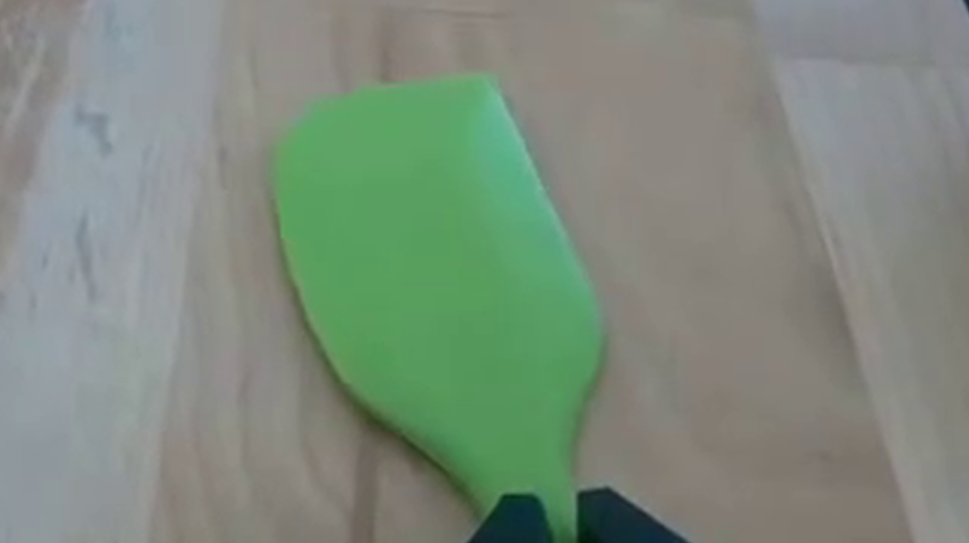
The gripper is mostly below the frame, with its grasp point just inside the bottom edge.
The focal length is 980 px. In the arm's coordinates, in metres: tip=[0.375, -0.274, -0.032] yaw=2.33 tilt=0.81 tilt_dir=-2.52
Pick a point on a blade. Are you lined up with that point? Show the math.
Blade: pixel (427, 257)
Where the gripper would land if lowered straight down: (538, 539)
Offset right in the image ≈ -0.014 m
Offset up in the image ≈ 0.036 m
Image right, in the arm's axes = (cos(yaw), sin(yaw)) = (cos(2.33), sin(2.33)) = (-0.688, 0.725)
Image up, in the arm's axes = (-sin(yaw), cos(yaw)) = (-0.725, -0.688)
Move = offset right * image right + offset up * image up = -0.014 * (-0.688, 0.725) + 0.036 * (-0.725, -0.688) = (-0.016, -0.035) m
Goal = tip + move = (0.375, -0.274) + (-0.016, -0.035) = (0.359, -0.309) m
Distance to move = sqrt((-0.016)^2 + (-0.035)^2) = 0.038 m
Lined up (within 0.02 m)? 0.038 >= 0.02, so no
